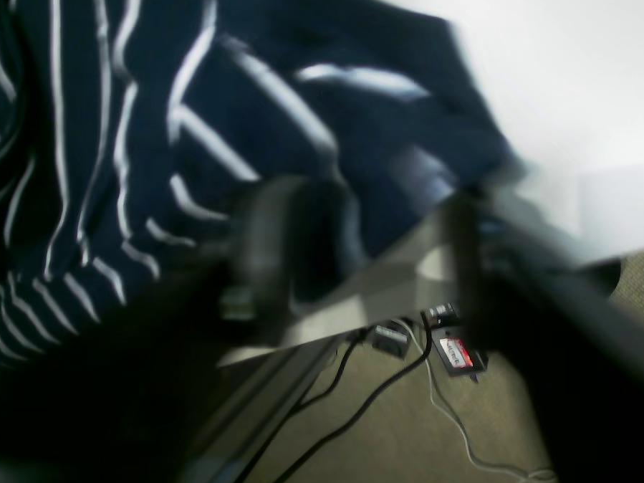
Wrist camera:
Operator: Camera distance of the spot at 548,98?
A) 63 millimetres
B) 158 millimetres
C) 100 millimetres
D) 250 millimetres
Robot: C
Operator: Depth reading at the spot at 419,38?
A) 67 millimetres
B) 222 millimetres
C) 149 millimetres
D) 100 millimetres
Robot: D
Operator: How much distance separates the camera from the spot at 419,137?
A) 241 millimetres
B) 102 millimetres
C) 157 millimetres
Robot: B
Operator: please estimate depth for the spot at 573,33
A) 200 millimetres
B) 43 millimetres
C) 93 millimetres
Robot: C
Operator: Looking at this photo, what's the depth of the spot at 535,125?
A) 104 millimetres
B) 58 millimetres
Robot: A
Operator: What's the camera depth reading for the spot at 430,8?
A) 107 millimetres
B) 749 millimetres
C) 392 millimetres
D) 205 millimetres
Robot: A
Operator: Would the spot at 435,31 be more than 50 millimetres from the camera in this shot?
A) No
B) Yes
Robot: B
